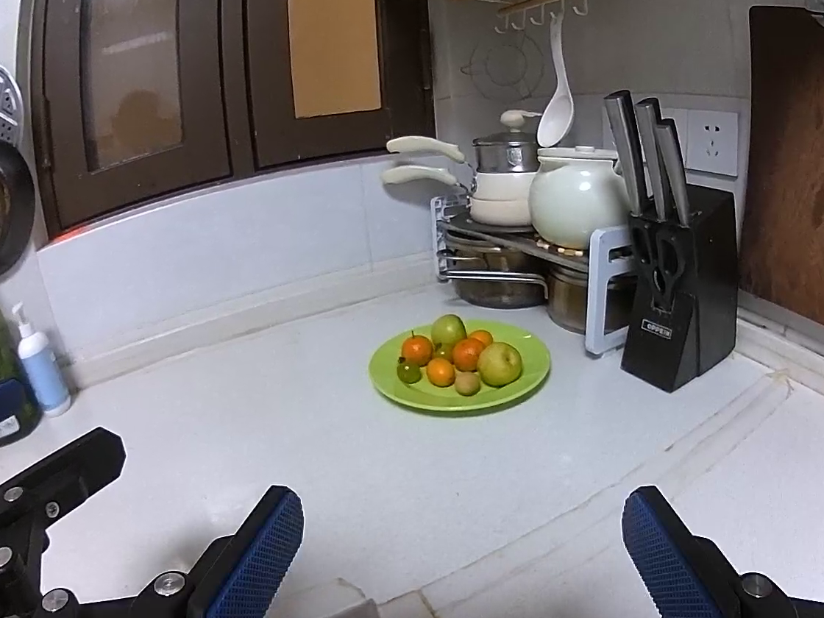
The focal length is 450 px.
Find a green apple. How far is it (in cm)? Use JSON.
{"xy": [499, 364], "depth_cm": 50.6}
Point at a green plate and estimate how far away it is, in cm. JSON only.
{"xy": [429, 398], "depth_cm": 50.0}
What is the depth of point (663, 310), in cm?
48.6
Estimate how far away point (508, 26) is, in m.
0.64
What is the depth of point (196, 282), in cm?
65.6
